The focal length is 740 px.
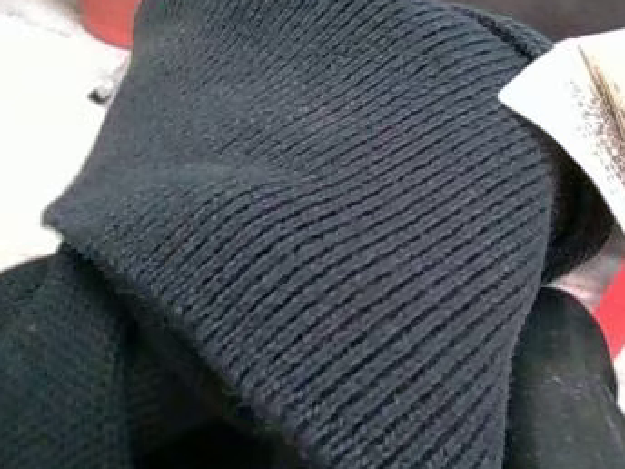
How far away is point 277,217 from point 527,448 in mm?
29

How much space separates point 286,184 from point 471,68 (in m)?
0.027

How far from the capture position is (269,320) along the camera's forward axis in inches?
2.40

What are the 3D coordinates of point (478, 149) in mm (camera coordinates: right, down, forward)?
(17, -9, 76)

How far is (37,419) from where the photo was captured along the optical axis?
0.075 metres

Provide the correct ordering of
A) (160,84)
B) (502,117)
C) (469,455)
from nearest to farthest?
(469,455) < (502,117) < (160,84)

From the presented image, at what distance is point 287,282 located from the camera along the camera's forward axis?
0.063 m

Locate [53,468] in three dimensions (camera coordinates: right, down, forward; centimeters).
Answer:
(-2.5, 2.3, 7.4)

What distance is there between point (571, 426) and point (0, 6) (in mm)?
1204

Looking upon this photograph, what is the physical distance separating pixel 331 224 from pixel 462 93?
0.080 feet

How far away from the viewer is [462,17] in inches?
3.39

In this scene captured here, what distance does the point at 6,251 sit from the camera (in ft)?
3.236

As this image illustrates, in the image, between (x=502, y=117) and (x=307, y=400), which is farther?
(x=502, y=117)

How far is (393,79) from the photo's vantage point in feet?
0.271

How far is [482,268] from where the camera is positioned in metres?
0.067

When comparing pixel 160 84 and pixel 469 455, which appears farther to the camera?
pixel 160 84

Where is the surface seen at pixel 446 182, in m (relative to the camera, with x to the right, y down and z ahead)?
(0.013, -0.005, 0.072)

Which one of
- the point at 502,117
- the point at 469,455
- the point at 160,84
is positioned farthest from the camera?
the point at 160,84

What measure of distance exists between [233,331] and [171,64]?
0.168 feet

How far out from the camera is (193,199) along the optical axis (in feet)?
0.228

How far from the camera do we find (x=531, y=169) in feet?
0.249

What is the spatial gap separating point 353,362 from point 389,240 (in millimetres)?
13
